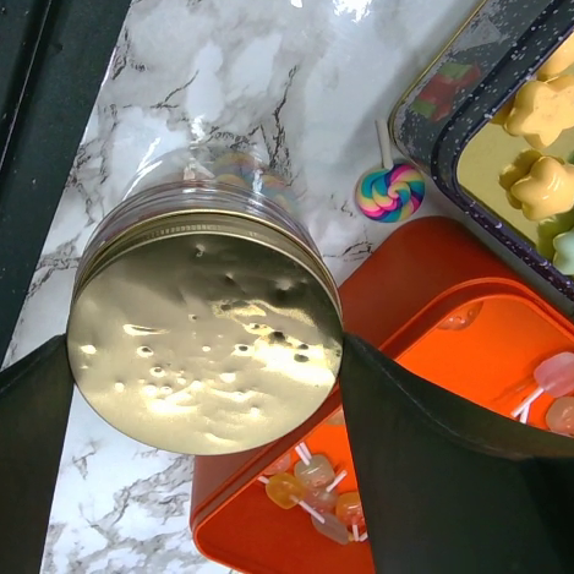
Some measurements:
Edge to edge, how wide is the dented gold lid at x=205, y=329?
roughly 8 centimetres
Not the pixel distance, the real one: how far is the dented gold lid at x=205, y=329 from the shallow orange plastic tray at x=430, y=271?
Approximately 9 centimetres.
For this image, determine the depth of the shallow orange plastic tray at x=430, y=271.
It's 17 centimetres away.
